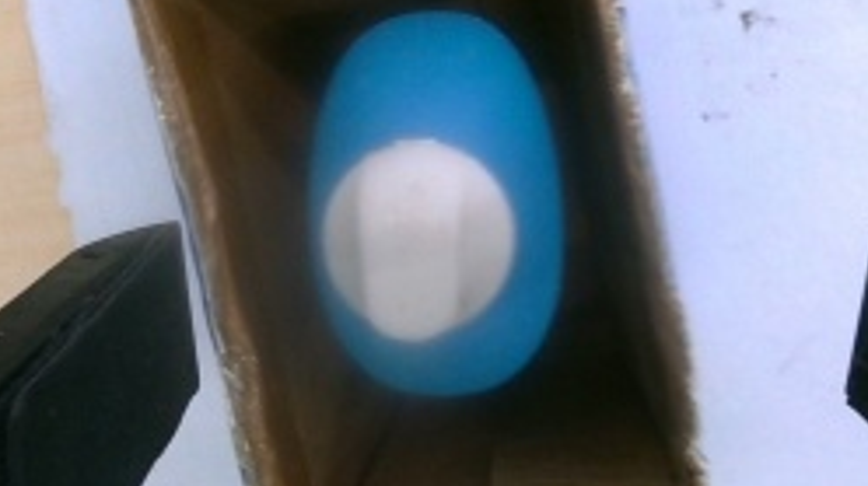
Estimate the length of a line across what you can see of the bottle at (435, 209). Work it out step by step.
Physical size ≈ 8.0 cm
Endpoints: (435, 12), (435, 393)
Size in pixels = 393 − 12 = 381 px
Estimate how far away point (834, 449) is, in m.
0.312
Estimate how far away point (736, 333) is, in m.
0.313
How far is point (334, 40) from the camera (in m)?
0.317
